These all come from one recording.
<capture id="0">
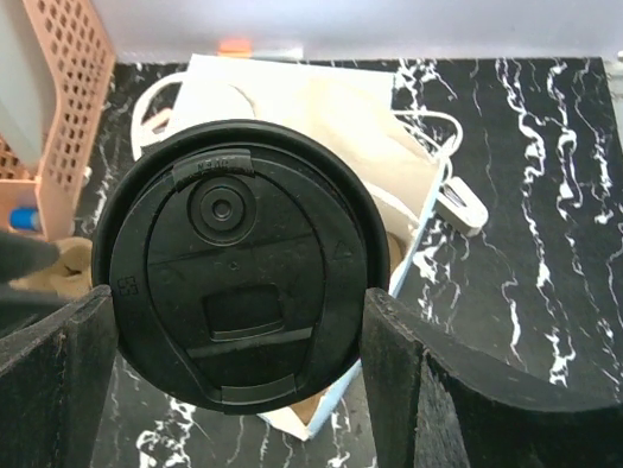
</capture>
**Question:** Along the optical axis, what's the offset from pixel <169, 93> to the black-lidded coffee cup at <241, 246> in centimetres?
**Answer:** Something like -55.2 centimeters.

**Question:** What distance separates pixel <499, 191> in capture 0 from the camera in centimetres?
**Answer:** Approximately 62.5 centimeters.

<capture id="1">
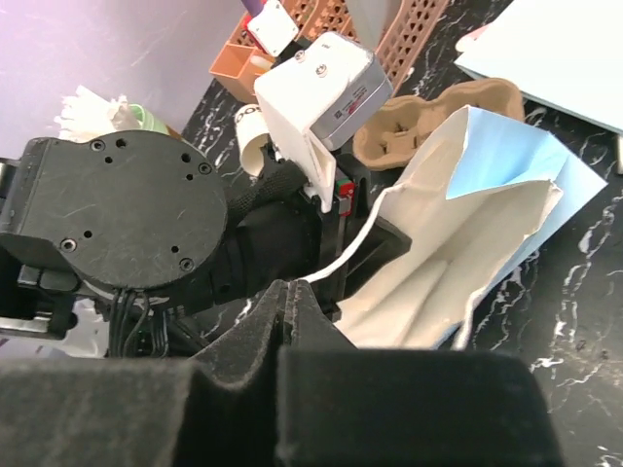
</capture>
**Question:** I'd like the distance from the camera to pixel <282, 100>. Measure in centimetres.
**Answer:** 18.5 centimeters from the camera.

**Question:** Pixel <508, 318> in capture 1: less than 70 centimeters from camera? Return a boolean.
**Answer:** true

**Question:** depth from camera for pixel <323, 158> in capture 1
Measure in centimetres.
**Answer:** I'd say 19.1 centimeters.

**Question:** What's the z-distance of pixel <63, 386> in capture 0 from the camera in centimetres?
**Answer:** Close to 10.1 centimeters.

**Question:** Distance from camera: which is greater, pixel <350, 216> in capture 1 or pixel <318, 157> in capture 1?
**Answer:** My answer is pixel <350, 216> in capture 1.

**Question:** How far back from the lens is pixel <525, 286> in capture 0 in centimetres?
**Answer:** Depth: 58.1 centimeters.

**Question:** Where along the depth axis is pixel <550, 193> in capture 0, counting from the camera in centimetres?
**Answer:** Estimated at 62.3 centimeters.

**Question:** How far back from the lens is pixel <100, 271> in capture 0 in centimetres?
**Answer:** Around 13.8 centimeters.

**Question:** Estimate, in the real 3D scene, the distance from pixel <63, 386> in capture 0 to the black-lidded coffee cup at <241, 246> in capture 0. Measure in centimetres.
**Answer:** I get 5.7 centimeters.

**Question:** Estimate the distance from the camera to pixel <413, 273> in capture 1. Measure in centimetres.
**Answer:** Around 33.8 centimeters.

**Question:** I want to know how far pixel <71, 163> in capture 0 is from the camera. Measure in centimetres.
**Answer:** About 61.0 centimeters.

